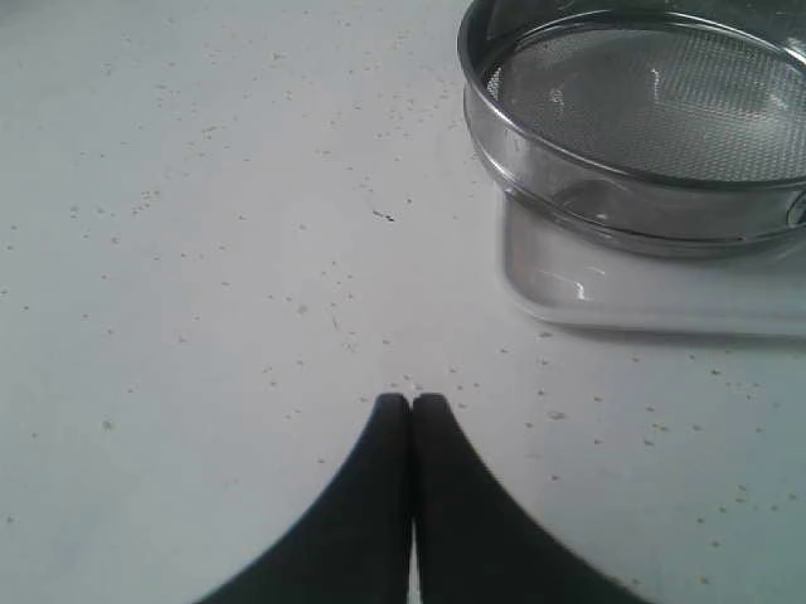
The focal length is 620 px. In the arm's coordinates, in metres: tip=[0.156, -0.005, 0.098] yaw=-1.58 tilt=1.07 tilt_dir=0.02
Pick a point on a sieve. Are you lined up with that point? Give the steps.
Sieve: pixel (655, 113)
Spot straight below the gripper: (422, 594)
Offset right in the picture ~ 0.129 m
Offset up in the picture ~ 0.228 m
Picture right, in the arm's axes = (cos(yaw), sin(yaw)) = (cos(-1.58), sin(-1.58)) = (-0.009, -1.000)
Picture up, in the arm's axes = (-sin(yaw), cos(yaw)) = (1.000, -0.009)
Move = offset right * picture right + offset up * picture up = 0.129 * (-0.009, -1.000) + 0.228 * (1.000, -0.009) = (0.227, -0.131) m
Target = tip + move = (0.156, -0.005) + (0.227, -0.131) = (0.383, -0.136) m
Distance to move = sqrt(0.227**2 + (-0.131)**2) = 0.262 m
Lined up (within 0.02 m)? 0.262 >= 0.02, so no
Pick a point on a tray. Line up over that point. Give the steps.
Tray: pixel (630, 303)
Spot straight below the gripper: (422, 594)
Offset right in the picture ~ 0.093 m
Offset up in the picture ~ 0.114 m
Picture right, in the arm's axes = (cos(yaw), sin(yaw)) = (cos(-1.58), sin(-1.58)) = (-0.009, -1.000)
Picture up, in the arm's axes = (-sin(yaw), cos(yaw)) = (1.000, -0.009)
Move = offset right * picture right + offset up * picture up = 0.093 * (-0.009, -1.000) + 0.114 * (1.000, -0.009) = (0.113, -0.094) m
Target = tip + move = (0.156, -0.005) + (0.113, -0.094) = (0.269, -0.099) m
Distance to move = sqrt(0.113**2 + (-0.094)**2) = 0.147 m
Already lined up (within 0.02 m)? 0.147 >= 0.02, so no
